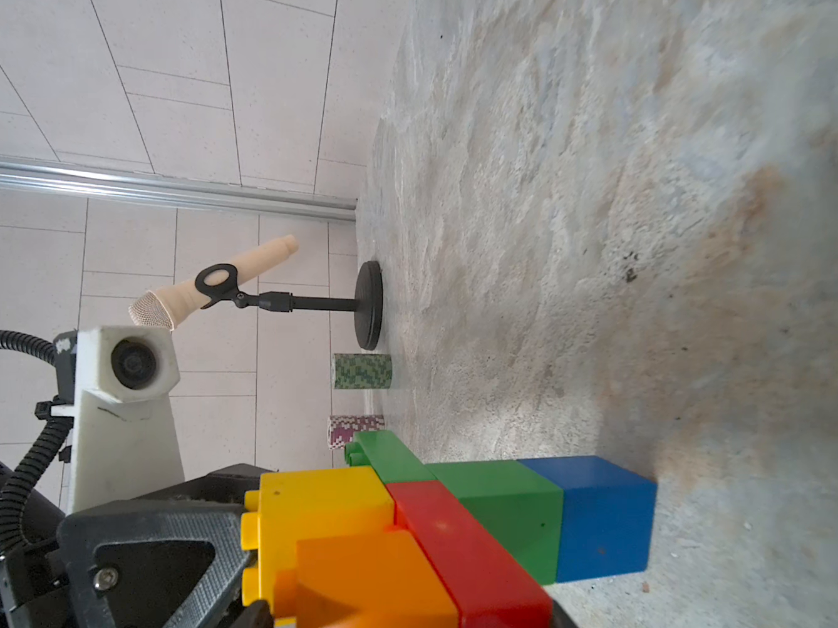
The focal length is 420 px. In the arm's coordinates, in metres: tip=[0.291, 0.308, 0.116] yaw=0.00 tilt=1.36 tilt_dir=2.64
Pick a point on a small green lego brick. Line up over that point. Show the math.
Small green lego brick: at (510, 498)
Going straight down, the gripper lands at: (762, 573)
Error right in the image ≈ -0.039 m
Error up in the image ≈ 0.014 m
Image right, in the arm's axes = (cos(yaw), sin(yaw)) = (cos(0.00), sin(0.00)) = (1.000, 0.000)
Image up, in the arm's axes = (-sin(yaw), cos(yaw)) = (0.000, 1.000)
Move = error right × image right + error up × image up = -0.039 × (1.000, 0.000) + 0.014 × (0.000, 1.000) = (-0.039, 0.014) m
New position = tip + move = (0.291, 0.308) + (-0.039, 0.014) = (0.252, 0.322) m
Distance to move = √((-0.039)² + 0.014²) = 0.041 m
Already lined up (within 0.02 m)? 0.041 ≥ 0.02, so no
